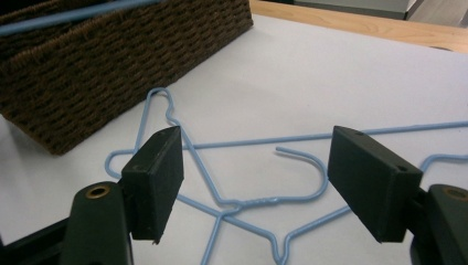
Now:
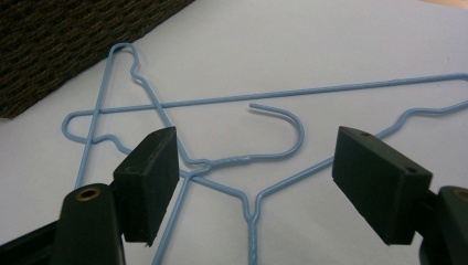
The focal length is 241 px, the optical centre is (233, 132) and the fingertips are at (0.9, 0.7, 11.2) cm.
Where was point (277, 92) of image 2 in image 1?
[302, 136]
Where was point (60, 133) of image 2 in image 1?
[102, 169]
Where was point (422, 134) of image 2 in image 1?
[446, 180]
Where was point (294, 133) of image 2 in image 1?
[319, 176]
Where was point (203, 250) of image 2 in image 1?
out of view
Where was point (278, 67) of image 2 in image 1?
[302, 112]
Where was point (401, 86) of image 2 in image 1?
[422, 132]
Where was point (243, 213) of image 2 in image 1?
[272, 254]
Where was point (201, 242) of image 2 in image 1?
out of view
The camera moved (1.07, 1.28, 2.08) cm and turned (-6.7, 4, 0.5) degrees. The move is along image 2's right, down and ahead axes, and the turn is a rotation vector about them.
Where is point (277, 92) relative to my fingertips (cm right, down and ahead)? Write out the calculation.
Match in image 1: (302, 136)
Lens distortion: small, but the point shifts too little to triangulate reliably
Estimated depth ~ 23.6 cm
Right of the camera = (x - centre x) * depth / focal length = (277 - 233) * 23.6 / 241 = 4.3 cm
Down from the camera = (y - centre y) * depth / focal length = (92 - 132) * 23.6 / 241 = -3.9 cm
From the fingertips = (right, down, depth) - fingertips = (4.3, -3.9, 23.6) - (0.9, 0.7, 11.2) = (3.4, -4.6, 12.4) cm
Between the fingers? no
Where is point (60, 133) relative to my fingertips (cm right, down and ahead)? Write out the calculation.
Match in image 1: (102, 169)
Lens distortion: small, but the point shifts too little to triangulate reliably
Estimated depth ~ 25.1 cm
Right of the camera ~ -18.3 cm
Down from the camera ~ 0.1 cm
From the fingertips = (right, down, depth) - fingertips = (-18.3, 0.1, 25.1) - (0.9, 0.7, 11.2) = (-19.2, -0.6, 13.9) cm
Between the fingers? no
